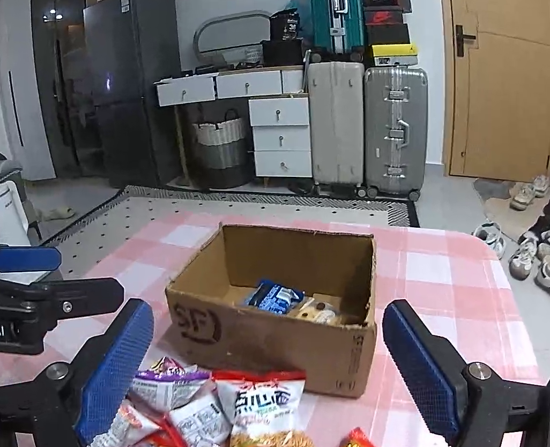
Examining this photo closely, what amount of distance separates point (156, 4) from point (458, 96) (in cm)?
244.8

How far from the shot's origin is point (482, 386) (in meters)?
0.067

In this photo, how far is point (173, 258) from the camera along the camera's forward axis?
0.600m

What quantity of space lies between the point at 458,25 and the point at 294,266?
7.905 feet

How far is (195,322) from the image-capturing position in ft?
1.068

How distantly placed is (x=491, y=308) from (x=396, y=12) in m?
1.987

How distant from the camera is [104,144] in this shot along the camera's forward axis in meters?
2.579

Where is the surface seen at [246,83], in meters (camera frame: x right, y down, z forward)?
(-0.179, -0.904, 1.991)

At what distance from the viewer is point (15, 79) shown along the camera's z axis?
2.557 metres

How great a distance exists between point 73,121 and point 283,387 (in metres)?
3.303

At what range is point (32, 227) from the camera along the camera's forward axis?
183.6 centimetres

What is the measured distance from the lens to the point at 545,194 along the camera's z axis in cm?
182.7

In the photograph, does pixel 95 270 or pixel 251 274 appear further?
pixel 95 270

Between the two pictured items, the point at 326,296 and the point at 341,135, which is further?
the point at 341,135

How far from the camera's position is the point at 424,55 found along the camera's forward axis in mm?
2002

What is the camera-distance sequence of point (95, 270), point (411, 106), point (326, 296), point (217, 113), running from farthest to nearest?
point (217, 113), point (411, 106), point (95, 270), point (326, 296)

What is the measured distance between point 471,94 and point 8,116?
15.040 ft

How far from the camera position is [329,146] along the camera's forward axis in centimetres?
205.8

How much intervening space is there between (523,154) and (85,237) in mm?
3285

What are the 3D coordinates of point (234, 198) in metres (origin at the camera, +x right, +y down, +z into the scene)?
(-0.274, -0.172, 2.223)

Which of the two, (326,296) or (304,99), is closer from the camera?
(326,296)

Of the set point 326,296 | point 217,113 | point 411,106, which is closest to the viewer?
point 326,296

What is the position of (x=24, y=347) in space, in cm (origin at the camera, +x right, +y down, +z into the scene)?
(-14.0, 7.1, 13.5)
